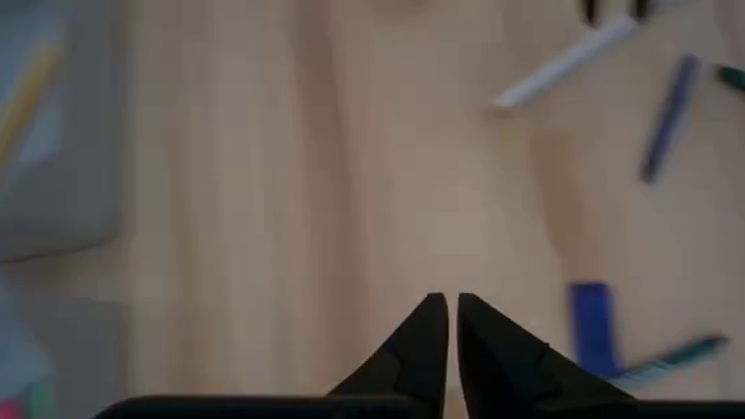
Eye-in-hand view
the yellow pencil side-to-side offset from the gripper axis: left by 10.9 inches
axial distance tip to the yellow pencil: 7.6 inches
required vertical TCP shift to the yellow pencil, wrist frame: up by 1.5 inches
